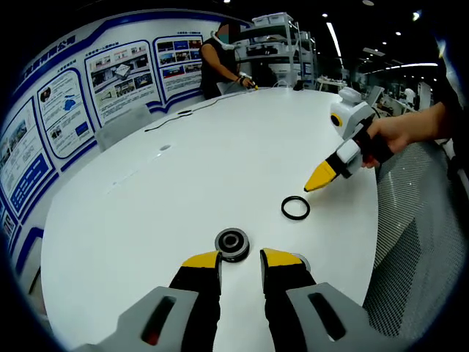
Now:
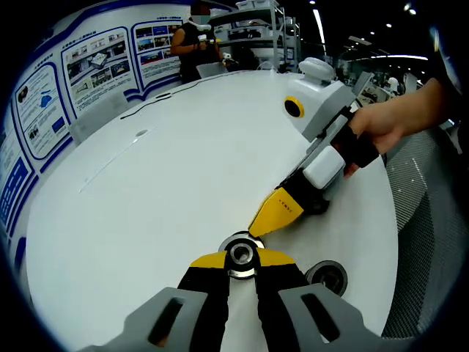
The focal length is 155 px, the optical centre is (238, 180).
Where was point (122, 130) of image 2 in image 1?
[146, 143]
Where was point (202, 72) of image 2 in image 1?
[222, 88]
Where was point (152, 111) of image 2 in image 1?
[175, 127]
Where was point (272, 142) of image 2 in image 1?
[274, 161]
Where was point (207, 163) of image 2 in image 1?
[219, 177]
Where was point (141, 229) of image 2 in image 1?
[163, 223]
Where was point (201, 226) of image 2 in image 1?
[209, 223]
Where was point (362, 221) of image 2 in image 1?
[340, 229]
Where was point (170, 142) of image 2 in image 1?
[190, 158]
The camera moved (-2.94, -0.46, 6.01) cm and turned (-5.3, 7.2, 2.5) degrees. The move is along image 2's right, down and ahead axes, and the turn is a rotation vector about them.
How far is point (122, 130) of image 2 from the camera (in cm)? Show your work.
Match in image 1: (146, 143)
Lens distortion: too large to triangulate
Estimated depth ≈ 43.4 cm
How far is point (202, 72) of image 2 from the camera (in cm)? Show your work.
Match in image 1: (222, 88)
Lens distortion: too large to triangulate
Estimated depth ≈ 119.1 cm
